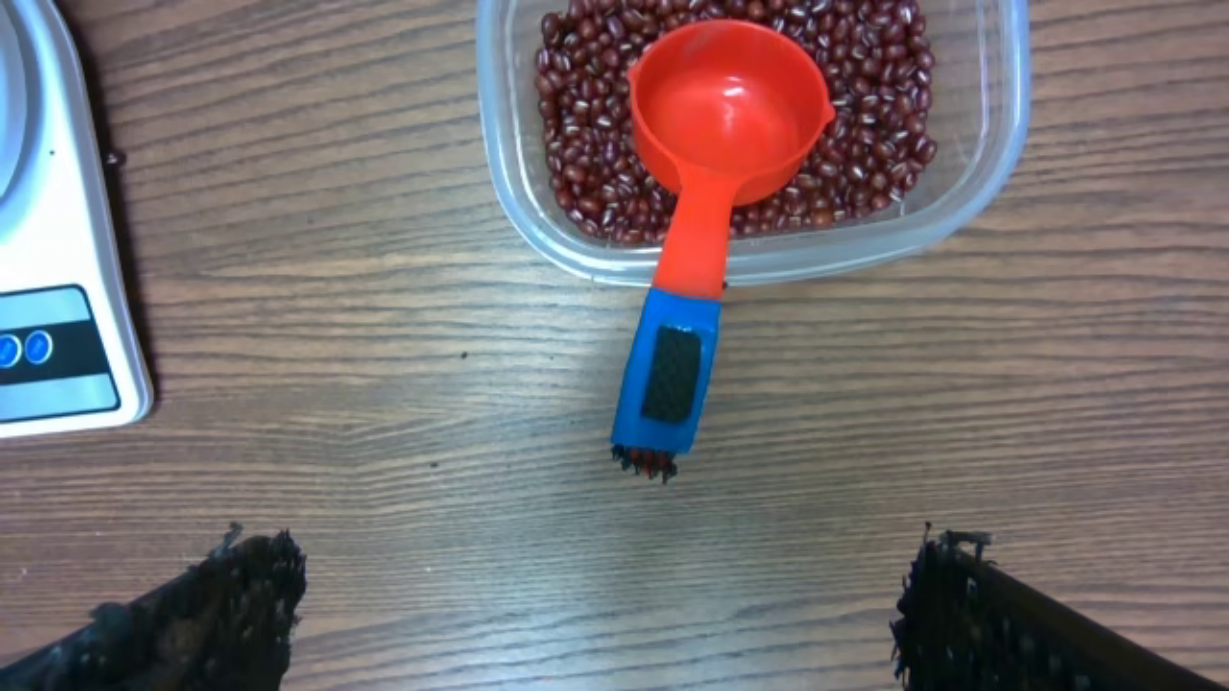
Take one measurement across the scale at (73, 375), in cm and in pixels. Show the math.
Real span: about 15.9 cm
Edge pixels: (76, 50), (76, 428)
Apparent span = 428 - 50 = 378 px
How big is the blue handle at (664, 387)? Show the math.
Real span: about 4.3 cm
Edge pixels: (650, 448), (685, 299)
Apparent span = sqrt((685 - 650)^2 + (448 - 299)^2) = 153 px
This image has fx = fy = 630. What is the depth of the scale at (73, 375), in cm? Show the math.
Distance = focal length * real span / apparent span = 630 * 15.9 / 378 = 26.5 cm
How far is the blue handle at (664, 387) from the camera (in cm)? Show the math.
Distance = focal length * real span / apparent span = 630 * 4.3 / 153 = 17.7 cm
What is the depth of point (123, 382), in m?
0.264
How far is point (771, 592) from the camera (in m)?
0.273
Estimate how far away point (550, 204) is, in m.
0.221
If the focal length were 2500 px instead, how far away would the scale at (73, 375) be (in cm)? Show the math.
Distance = focal length * real span / apparent span = 2500 * 15.9 / 378 = 105.2 cm
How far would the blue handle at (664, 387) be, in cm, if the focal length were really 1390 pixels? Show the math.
Distance = focal length * real span / apparent span = 1390 * 4.3 / 153 = 39.1 cm
